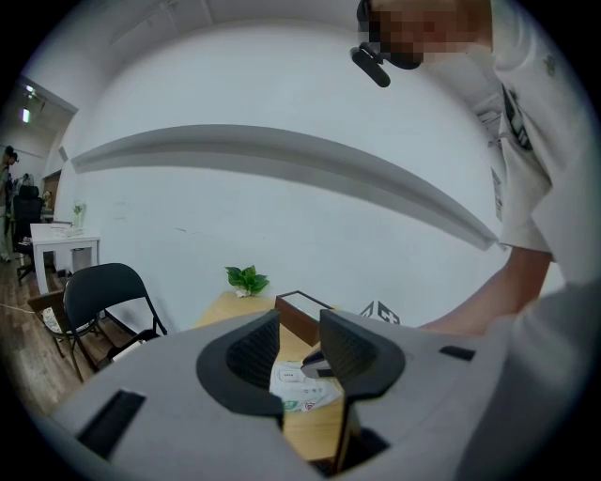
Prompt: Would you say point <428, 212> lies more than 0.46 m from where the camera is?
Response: Yes

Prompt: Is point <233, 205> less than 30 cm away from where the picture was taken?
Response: No

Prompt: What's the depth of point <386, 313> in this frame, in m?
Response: ~0.196 m

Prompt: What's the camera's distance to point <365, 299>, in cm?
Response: ~74.2 cm

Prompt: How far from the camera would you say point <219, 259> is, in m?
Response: ~0.672 m

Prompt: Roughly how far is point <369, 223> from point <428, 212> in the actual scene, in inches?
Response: ~19.3 in

